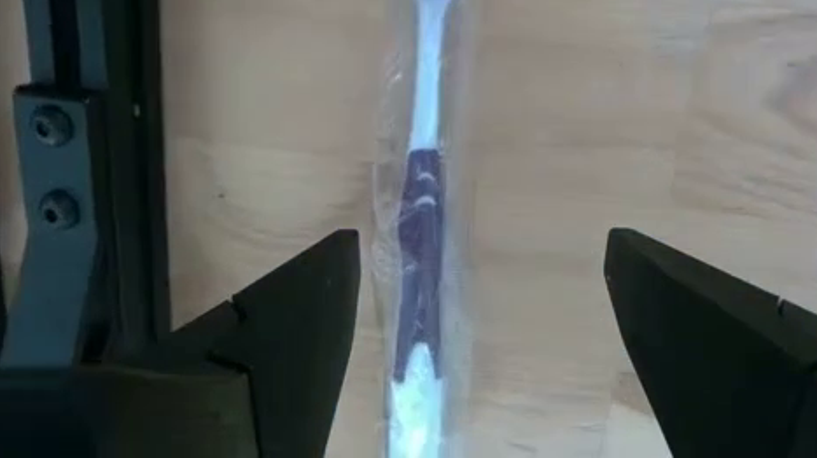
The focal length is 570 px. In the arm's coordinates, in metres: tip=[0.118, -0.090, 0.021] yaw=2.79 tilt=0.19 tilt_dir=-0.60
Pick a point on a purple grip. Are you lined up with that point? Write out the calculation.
Purple grip: pixel (420, 161)
Spot straight below the gripper: (495, 182)
Gap right in the image ≈ -0.020 m
Gap up in the image ≈ 0.004 m
Image right, in the arm's axes = (cos(yaw), sin(yaw)) = (cos(2.79), sin(2.79)) = (-0.939, 0.344)
Image up, in the arm's axes = (-sin(yaw), cos(yaw)) = (-0.344, -0.939)
Move = gap right · image right + gap up · image up = -0.020 · (-0.939, 0.344) + 0.004 · (-0.344, -0.939) = (0.017, -0.011) m
Target = tip + move = (0.118, -0.090) + (0.017, -0.011) = (0.135, -0.101) m
Length of the move = √(0.017² + (-0.011)²) = 0.02025 m
Lined up (within 0.02 m)? 0.02025 ≥ 0.02, so no
